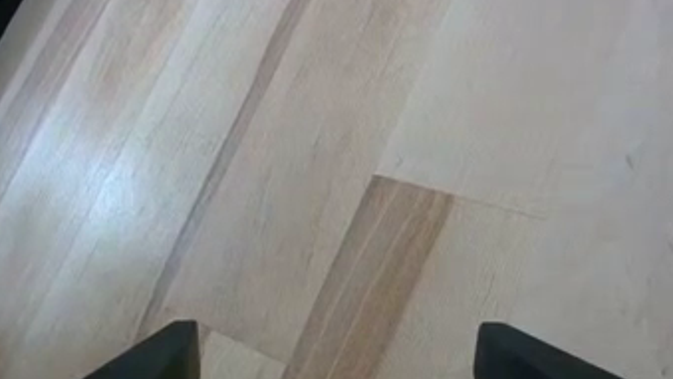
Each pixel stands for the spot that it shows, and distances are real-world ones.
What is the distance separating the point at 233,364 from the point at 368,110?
7.6 centimetres

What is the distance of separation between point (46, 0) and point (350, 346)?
0.20m

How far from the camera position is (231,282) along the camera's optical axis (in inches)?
6.68

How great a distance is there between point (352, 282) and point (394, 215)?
0.02 meters

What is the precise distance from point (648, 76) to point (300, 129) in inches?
3.37

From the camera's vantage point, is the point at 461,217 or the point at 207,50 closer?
the point at 461,217

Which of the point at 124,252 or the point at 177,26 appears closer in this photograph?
the point at 124,252

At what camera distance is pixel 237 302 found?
0.547 ft

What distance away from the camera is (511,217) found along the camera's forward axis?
0.489 ft

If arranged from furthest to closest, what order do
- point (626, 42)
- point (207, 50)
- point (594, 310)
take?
point (207, 50) → point (626, 42) → point (594, 310)

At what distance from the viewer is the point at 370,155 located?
0.17m

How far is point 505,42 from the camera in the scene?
169 mm

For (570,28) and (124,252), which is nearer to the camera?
(570,28)

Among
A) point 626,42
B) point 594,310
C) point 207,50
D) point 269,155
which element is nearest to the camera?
point 594,310

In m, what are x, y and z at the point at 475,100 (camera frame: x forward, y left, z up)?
(0.165, -0.034, 0.022)

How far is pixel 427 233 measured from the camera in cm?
15.5

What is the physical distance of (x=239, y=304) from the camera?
16.6cm

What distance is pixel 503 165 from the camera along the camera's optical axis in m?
0.15

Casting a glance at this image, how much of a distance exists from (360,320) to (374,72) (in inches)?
2.73

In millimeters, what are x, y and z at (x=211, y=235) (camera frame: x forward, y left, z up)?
(179, 35, -13)

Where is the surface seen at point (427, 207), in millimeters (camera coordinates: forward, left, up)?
(158, -22, -5)

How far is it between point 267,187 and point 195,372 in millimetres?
84

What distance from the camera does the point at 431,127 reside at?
0.545 feet
